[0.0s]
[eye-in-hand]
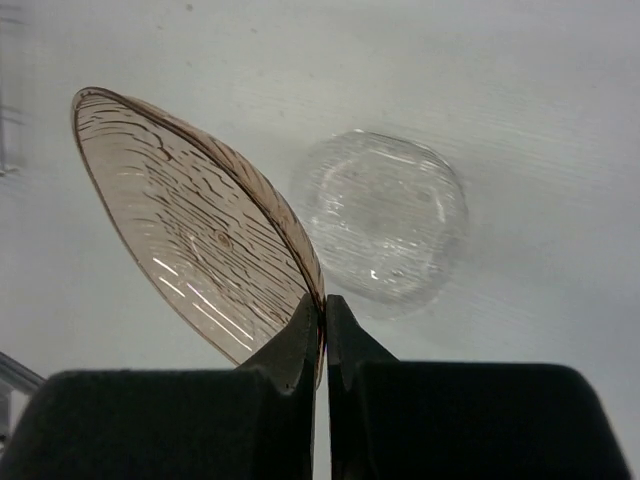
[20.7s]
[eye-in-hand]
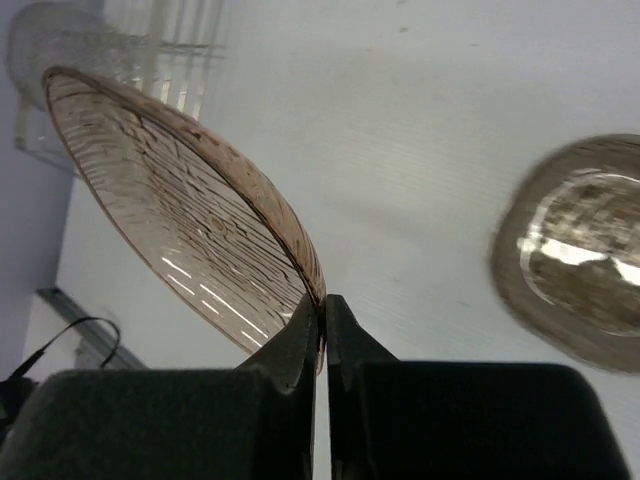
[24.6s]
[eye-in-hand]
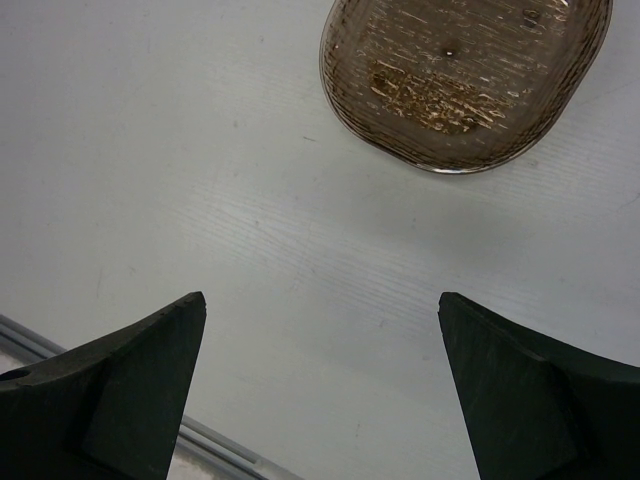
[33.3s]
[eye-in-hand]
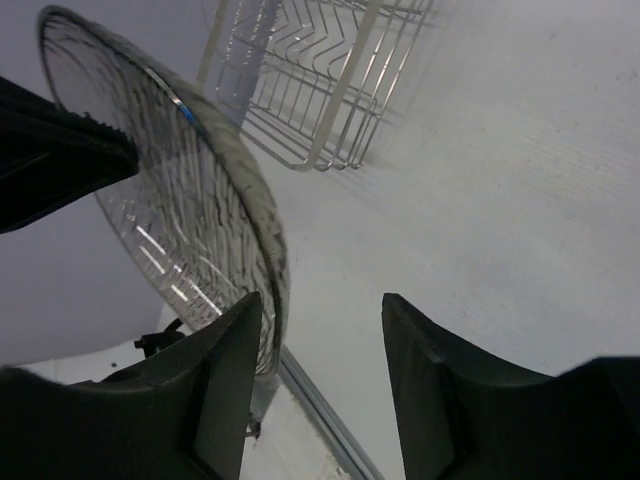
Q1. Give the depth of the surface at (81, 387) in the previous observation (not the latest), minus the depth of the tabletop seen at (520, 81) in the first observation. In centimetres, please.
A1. -19.7 centimeters

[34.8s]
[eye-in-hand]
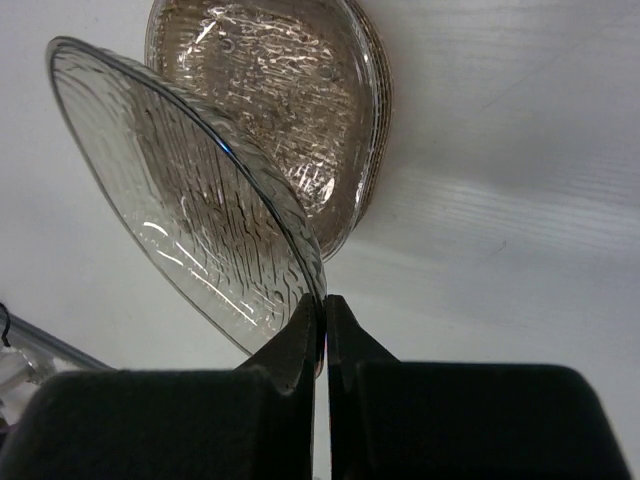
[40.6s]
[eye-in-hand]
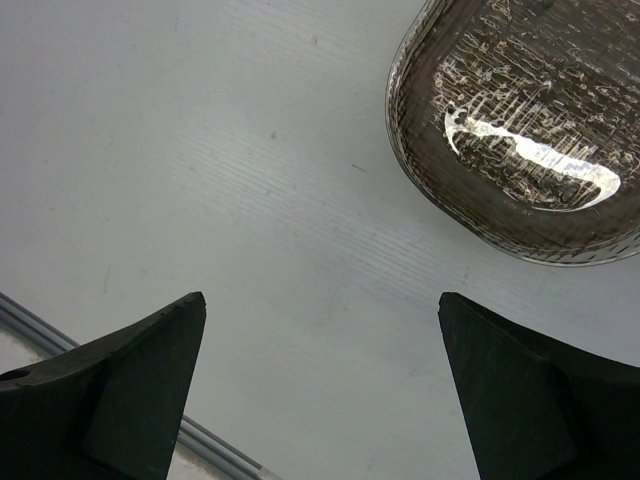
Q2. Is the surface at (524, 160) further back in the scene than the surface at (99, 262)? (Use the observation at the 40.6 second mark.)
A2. no

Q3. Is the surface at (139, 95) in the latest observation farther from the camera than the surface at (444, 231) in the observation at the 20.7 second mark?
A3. no

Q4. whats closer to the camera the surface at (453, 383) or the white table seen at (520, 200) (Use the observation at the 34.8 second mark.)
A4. the surface at (453, 383)

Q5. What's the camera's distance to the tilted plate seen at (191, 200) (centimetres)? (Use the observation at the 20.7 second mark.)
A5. around 17.2 centimeters

